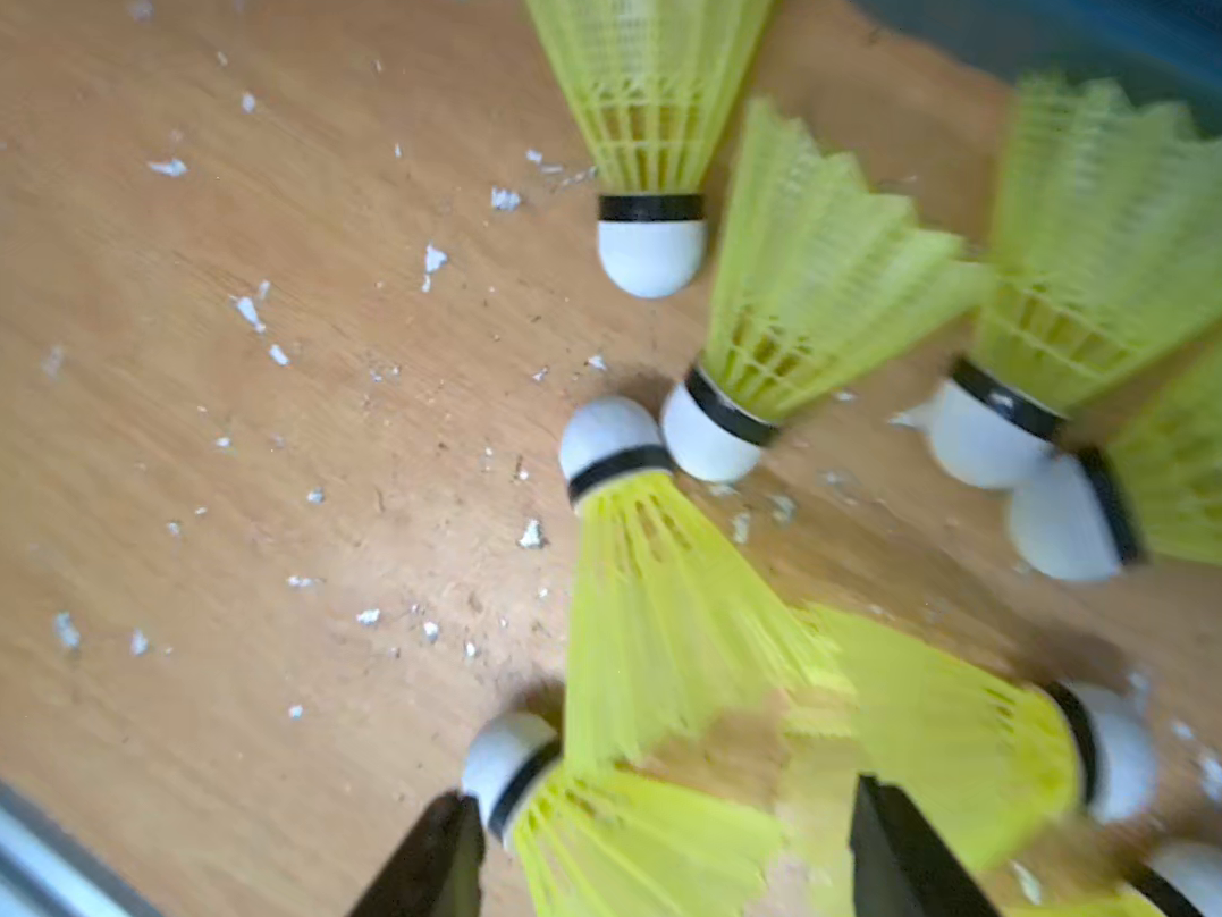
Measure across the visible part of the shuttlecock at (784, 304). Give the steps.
Physical size ≈ 7.1 cm
Edge pixels: (671, 453), (871, 192)
Size in the image = √((871 − 671)² + (453 − 192)²) = 329 px
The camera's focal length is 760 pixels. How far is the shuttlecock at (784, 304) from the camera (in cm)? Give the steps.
Distance = focal length × physical size ÷ size in the image = 760 × 7.1 ÷ 329 = 16.4 cm
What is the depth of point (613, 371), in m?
0.20
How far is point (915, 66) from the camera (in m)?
0.19
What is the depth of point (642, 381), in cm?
20.1
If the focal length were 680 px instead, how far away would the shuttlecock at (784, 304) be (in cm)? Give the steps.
Distance = focal length × physical size ÷ size in the image = 680 × 7.1 ÷ 329 = 14.7 cm
